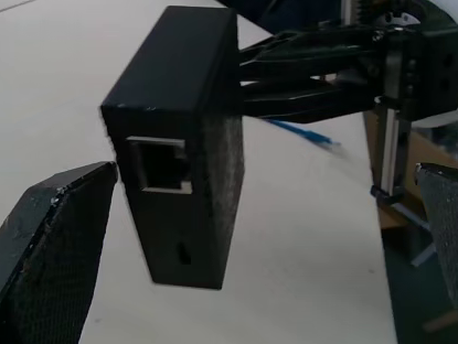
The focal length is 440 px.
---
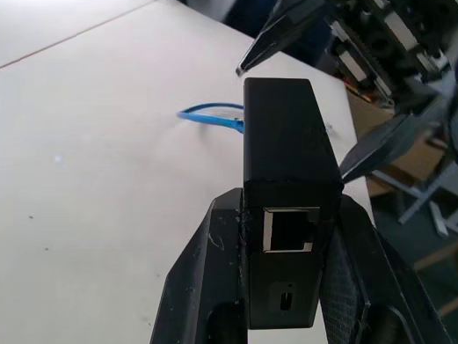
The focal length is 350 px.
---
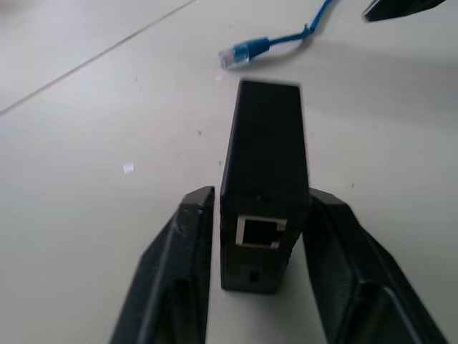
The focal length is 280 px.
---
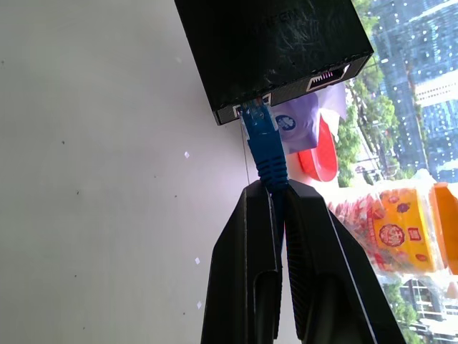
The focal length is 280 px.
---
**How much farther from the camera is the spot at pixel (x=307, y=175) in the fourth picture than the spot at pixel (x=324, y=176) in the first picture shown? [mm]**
75 mm

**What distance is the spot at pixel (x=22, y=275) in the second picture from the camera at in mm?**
191 mm

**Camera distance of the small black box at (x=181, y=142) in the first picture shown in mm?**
93 mm

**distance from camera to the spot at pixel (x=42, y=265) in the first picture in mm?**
68 mm

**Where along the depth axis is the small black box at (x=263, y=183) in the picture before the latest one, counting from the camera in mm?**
77 mm

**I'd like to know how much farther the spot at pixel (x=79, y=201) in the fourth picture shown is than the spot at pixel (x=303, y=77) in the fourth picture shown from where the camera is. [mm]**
93 mm

